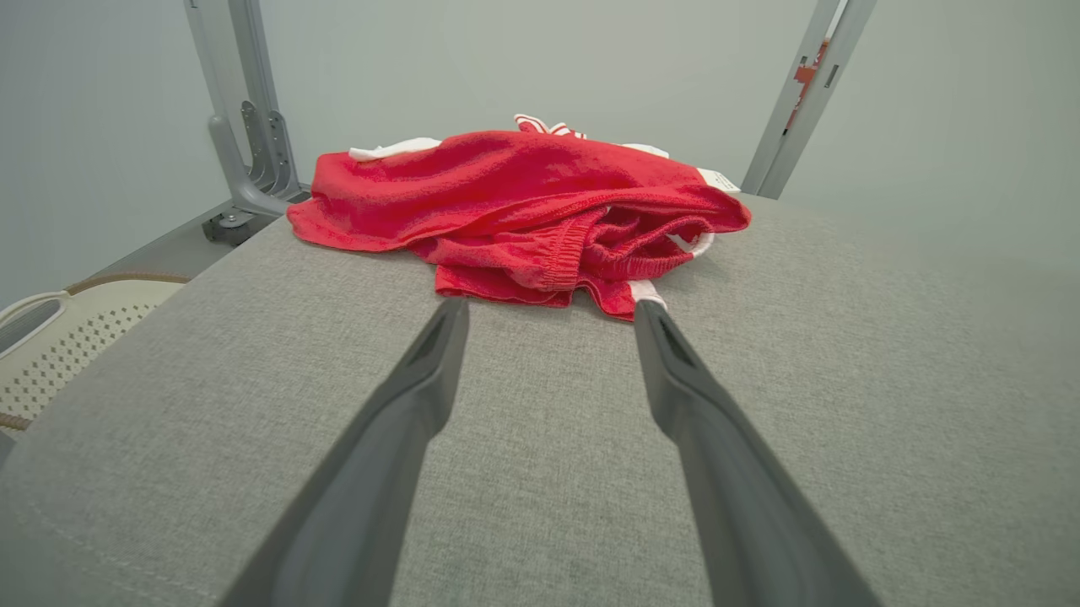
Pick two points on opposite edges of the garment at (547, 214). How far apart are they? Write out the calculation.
Real span ≈ 28.6 cm
Endpoints: (313, 183), (711, 237)
Span in the image = √((711 − 313)² + (237 − 183)²) = 402 px
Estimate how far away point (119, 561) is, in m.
0.149
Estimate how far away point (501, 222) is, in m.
0.264
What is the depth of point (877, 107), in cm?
65.7
